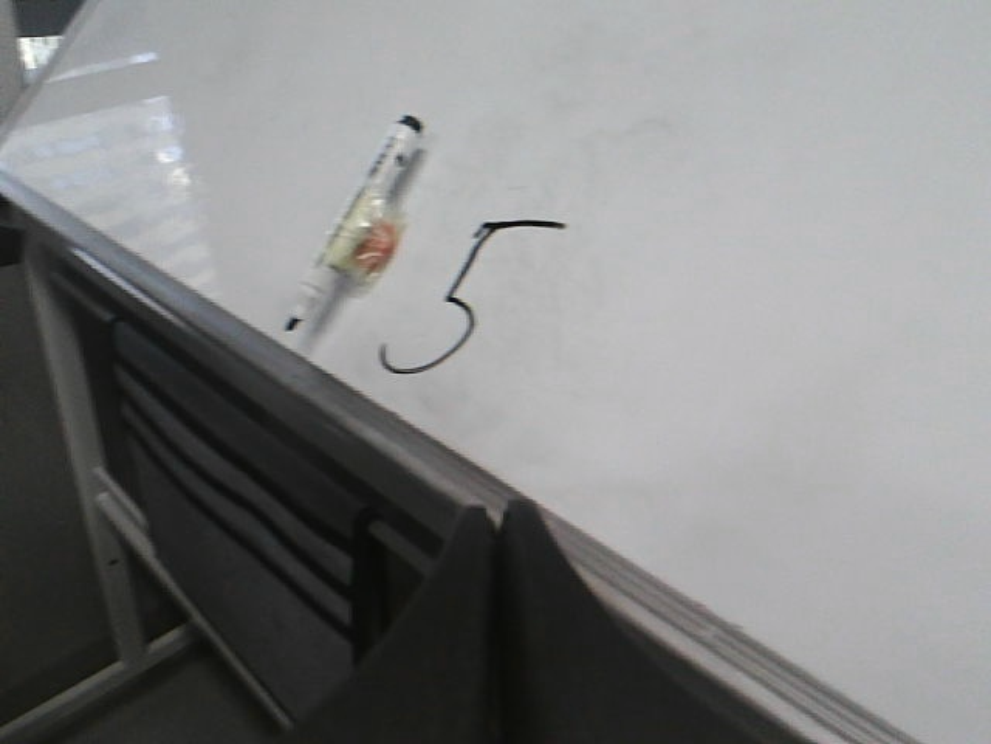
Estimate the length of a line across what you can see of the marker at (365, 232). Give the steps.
Actual size: about 3.2 cm
Endpoints: (340, 218), (394, 249)
Size in pixels = sqrt((394 - 340)^2 + (249 - 218)^2) = 62 px
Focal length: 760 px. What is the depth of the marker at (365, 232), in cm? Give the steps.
Distance = focal length * actual size / size in pixels = 760 * 3.2 / 62 = 39.2 cm
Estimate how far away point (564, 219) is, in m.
0.35
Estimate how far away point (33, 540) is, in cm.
103.9
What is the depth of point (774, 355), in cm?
28.1
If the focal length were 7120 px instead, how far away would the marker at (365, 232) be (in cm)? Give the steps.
Distance = focal length * actual size / size in pixels = 7120 * 3.2 / 62 = 367.5 cm
